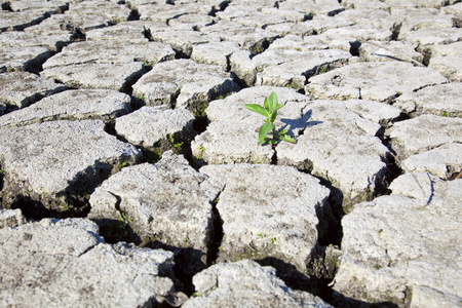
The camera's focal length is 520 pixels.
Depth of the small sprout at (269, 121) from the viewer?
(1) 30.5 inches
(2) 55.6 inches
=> 1
